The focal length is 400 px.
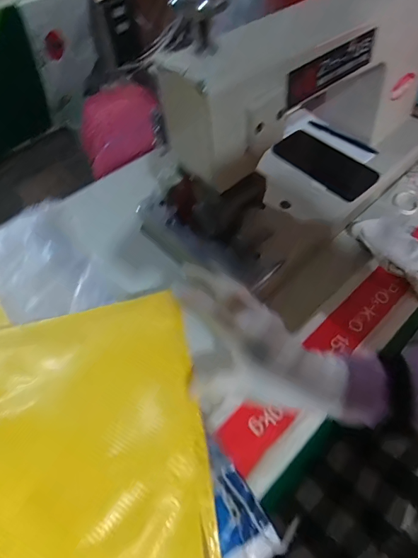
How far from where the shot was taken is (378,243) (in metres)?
0.556

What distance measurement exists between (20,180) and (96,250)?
1495 mm

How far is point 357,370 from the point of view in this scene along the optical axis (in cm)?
35.8

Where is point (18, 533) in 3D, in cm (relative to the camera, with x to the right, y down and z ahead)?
(-13.8, 18.4, 31.8)

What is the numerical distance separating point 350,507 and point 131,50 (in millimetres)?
1823

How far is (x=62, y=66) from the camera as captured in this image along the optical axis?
5.188 ft

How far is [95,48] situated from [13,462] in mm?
1657

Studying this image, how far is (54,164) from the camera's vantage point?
1.867 meters

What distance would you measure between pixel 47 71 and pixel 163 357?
64.36 inches

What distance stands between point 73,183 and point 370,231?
1.686 metres

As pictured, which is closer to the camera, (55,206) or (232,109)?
(232,109)

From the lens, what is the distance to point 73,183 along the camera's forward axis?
193.7 cm

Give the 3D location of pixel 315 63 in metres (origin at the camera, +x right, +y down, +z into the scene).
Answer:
(0.118, -0.237, 0.412)

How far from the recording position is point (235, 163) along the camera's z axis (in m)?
0.434

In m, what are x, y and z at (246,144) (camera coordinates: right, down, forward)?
(0.041, -0.146, 0.416)

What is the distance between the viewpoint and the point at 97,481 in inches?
13.12

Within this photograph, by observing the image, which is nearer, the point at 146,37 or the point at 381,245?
the point at 381,245

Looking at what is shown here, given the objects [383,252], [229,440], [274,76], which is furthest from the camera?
[383,252]

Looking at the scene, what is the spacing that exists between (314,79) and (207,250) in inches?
9.88

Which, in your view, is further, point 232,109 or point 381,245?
point 381,245

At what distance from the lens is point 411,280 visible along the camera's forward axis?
536 mm

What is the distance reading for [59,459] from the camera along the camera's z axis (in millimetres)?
340

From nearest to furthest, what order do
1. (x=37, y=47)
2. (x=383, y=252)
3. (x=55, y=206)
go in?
(x=383, y=252)
(x=55, y=206)
(x=37, y=47)
